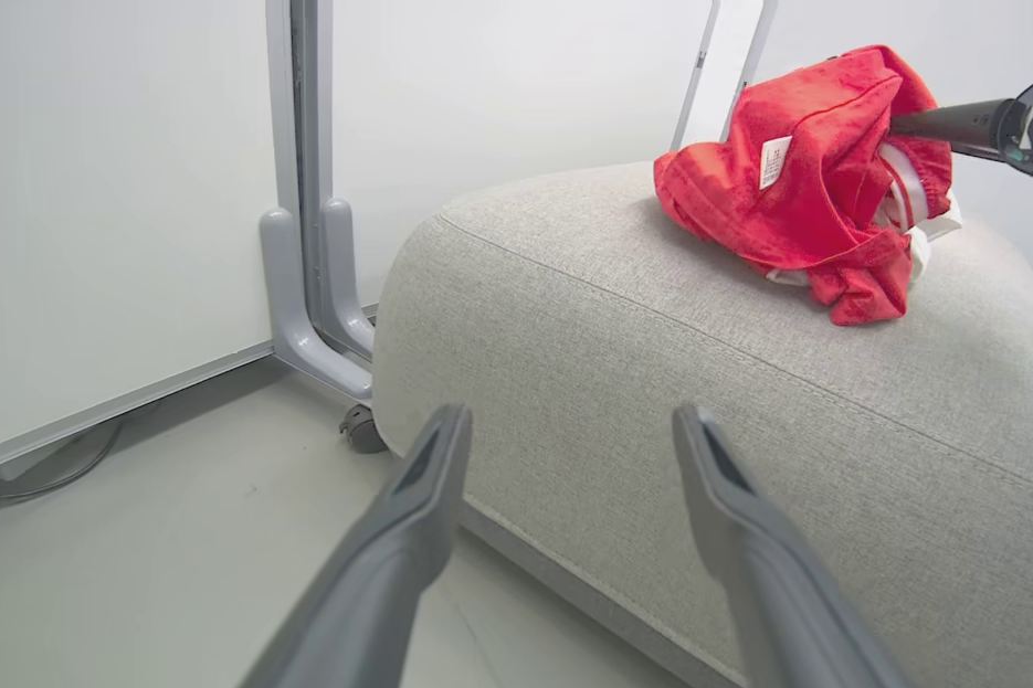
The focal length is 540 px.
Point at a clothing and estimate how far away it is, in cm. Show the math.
Position in the image: (811, 188)
Opposite edges: (759, 270), (895, 53)
Apparent size = √((895 - 759)² + (270 - 53)²) = 256 px
True size ≈ 16.3 cm
Depth = focal length × true size / apparent size = 540 × 16.3 / 256 = 34.4 cm
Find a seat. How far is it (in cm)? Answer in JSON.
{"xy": [768, 443], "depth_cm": 31.2}
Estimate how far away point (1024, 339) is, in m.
0.370
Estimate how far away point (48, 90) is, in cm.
38.6
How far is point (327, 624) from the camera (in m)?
0.062
